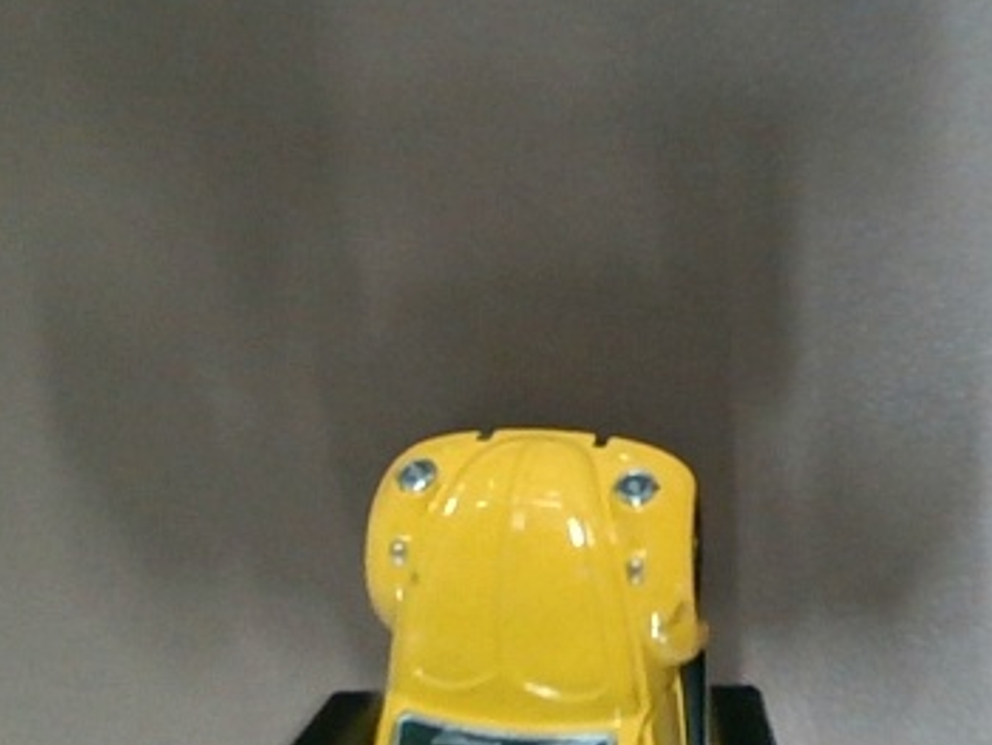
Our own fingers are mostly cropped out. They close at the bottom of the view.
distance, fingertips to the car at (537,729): 3.9 centimeters
